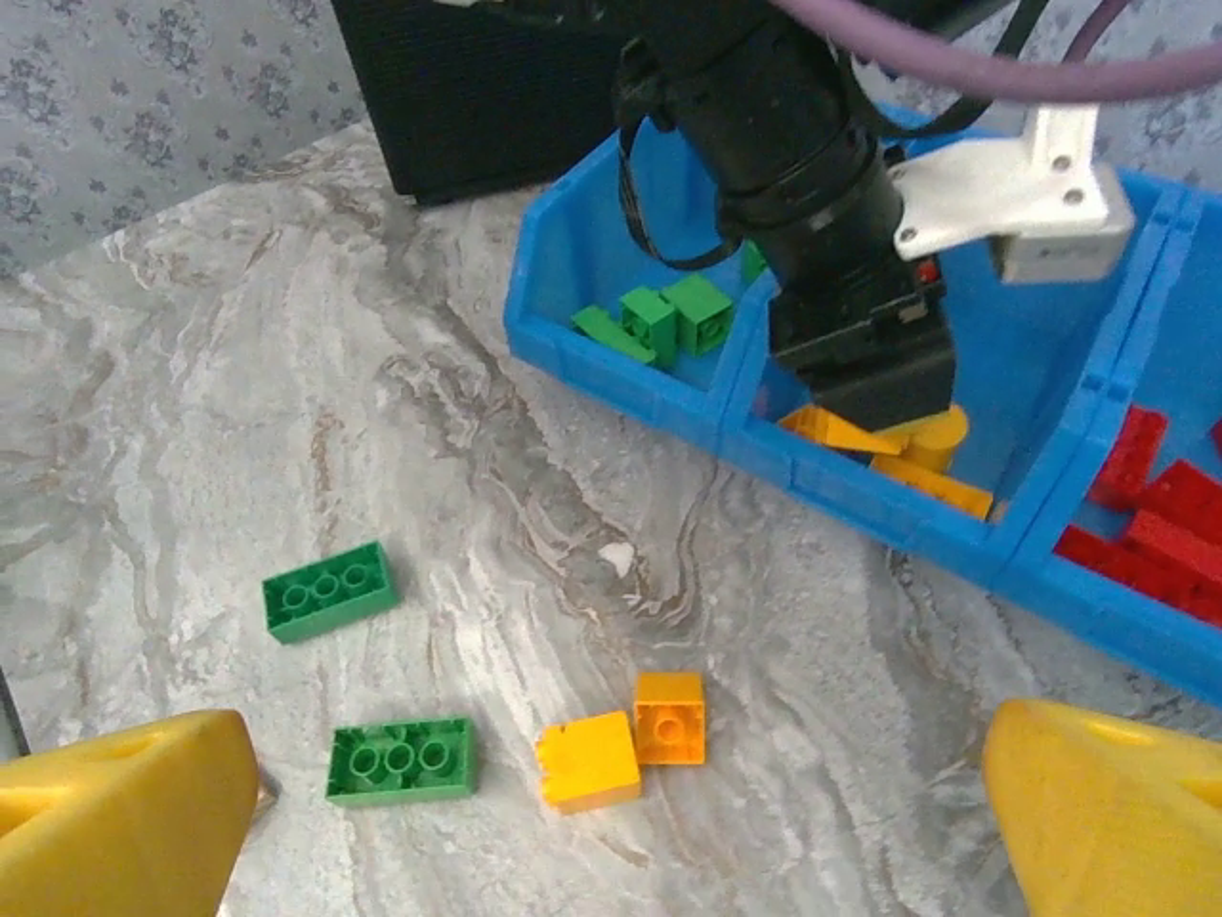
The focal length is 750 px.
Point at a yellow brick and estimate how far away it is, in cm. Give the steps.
Location: (587, 759)
Opposite edges: (545, 772), (633, 754)
Size in the image = √((633 − 545)² + (772 − 754)²) = 90 px
Real size ≈ 3.9 cm
Distance from the camera = focal length × real size ÷ size in the image = 750 × 3.9 ÷ 90 = 32.5 cm
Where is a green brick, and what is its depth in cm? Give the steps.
Location: (422, 759)
Opposite edges: (328, 769), (475, 756)
Size in the image = √((475 − 328)² + (769 − 756)²) = 148 px
Real size ≈ 6.7 cm
Distance from the camera = focal length × real size ÷ size in the image = 750 × 6.7 ÷ 148 = 34.0 cm
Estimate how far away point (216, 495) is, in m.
0.458
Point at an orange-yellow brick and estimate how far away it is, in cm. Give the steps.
Location: (669, 711)
Opposite edges: (669, 673), (669, 763)
Size in the image = 763 − 673 = 90 px
Real size ≈ 4.0 cm
Distance from the camera = focal length × real size ÷ size in the image = 750 × 4.0 ÷ 90 = 33.3 cm
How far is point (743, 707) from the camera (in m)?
0.364
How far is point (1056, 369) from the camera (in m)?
0.451
